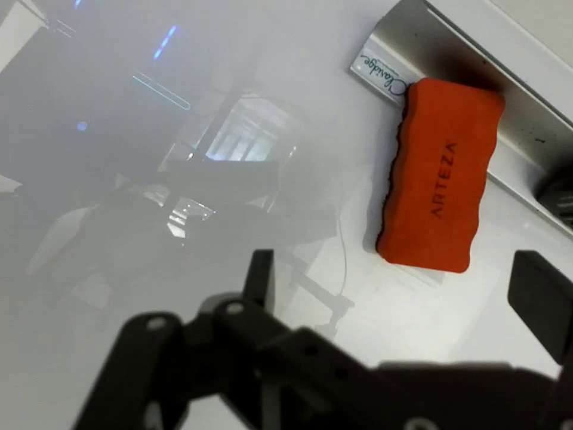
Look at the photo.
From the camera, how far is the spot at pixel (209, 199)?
27.3 cm

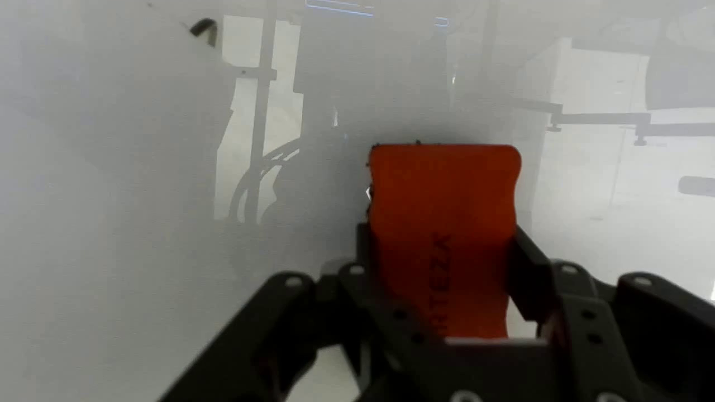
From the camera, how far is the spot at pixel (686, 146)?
17.1 cm

